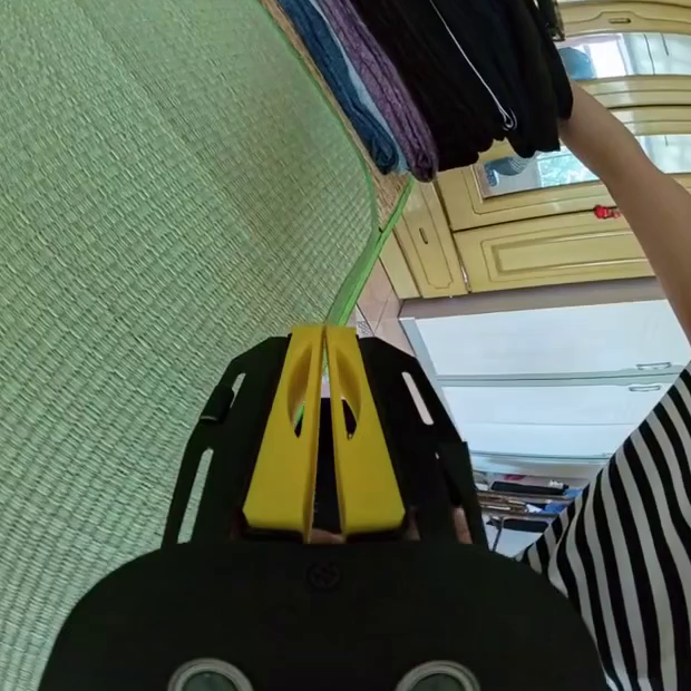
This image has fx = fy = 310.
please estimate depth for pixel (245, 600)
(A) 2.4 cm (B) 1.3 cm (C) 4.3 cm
(C)

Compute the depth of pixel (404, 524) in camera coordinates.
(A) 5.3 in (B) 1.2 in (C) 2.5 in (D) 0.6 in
(C)

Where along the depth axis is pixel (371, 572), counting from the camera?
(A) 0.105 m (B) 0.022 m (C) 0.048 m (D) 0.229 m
(C)

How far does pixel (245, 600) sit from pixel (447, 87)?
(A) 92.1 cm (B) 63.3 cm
(A)

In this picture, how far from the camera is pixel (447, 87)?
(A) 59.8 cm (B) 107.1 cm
(A)

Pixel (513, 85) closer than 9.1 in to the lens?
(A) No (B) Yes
(A)

